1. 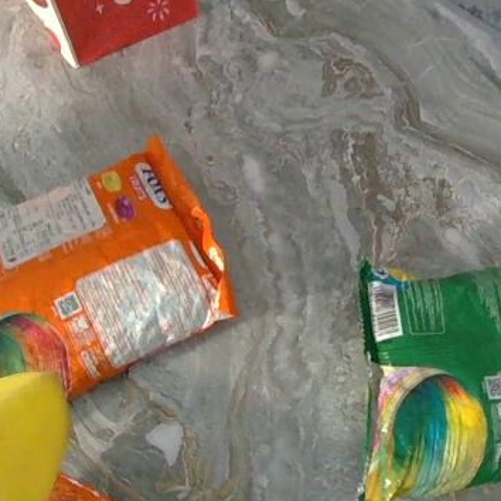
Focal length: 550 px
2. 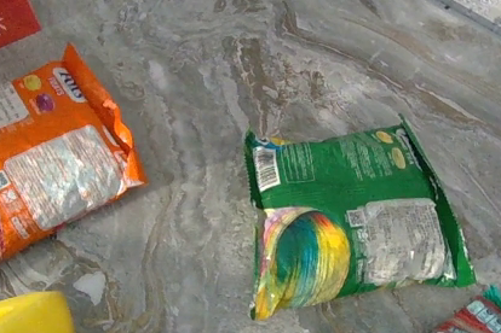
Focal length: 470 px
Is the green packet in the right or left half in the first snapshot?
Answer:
Right.
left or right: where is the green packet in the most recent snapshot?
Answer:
Right.
